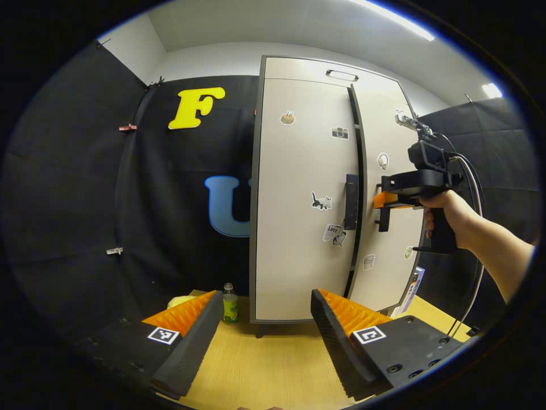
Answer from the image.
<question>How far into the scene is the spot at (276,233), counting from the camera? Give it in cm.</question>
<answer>about 43.1 cm</answer>
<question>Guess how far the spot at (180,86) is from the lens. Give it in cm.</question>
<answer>about 74.5 cm</answer>
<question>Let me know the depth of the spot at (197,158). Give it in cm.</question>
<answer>about 77.6 cm</answer>
